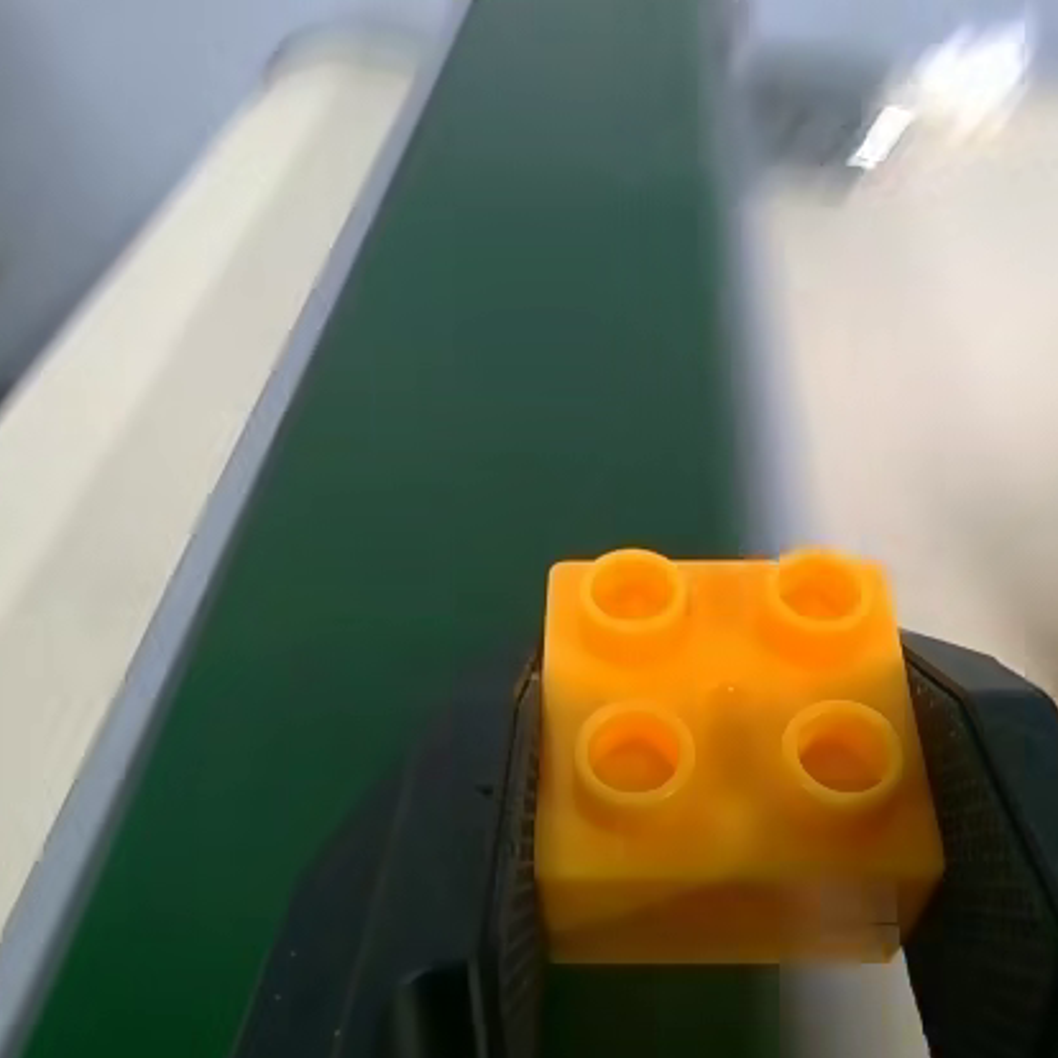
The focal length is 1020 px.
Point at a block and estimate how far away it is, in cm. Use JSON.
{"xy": [737, 811], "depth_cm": 8.0}
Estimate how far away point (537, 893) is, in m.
0.076
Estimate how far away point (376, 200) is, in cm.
21.2
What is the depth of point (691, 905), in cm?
7.9
